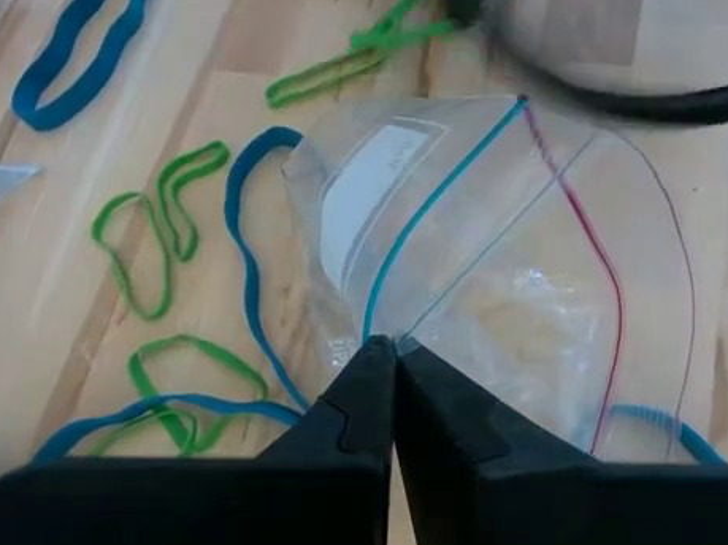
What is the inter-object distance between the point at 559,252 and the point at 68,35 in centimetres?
32.1

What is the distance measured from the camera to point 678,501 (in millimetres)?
35

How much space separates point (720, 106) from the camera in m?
0.24

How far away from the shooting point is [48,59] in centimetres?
30.9

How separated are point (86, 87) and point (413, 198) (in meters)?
0.21

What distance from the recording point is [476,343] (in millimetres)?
220

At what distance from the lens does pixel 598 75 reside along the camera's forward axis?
25.6 centimetres

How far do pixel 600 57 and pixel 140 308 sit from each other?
0.850ft

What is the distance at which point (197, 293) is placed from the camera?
247 millimetres

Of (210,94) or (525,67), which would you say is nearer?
(525,67)

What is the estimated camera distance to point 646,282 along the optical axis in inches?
8.65

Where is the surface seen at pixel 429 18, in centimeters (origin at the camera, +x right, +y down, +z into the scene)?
(3.5, -13.9, 28.2)

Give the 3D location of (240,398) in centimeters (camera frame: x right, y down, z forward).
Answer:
(-5.6, 5.7, 22.7)

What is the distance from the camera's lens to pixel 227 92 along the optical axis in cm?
28.6

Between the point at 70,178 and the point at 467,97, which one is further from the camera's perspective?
the point at 70,178

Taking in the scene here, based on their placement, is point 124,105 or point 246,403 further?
point 124,105

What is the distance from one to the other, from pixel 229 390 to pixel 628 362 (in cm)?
16.9
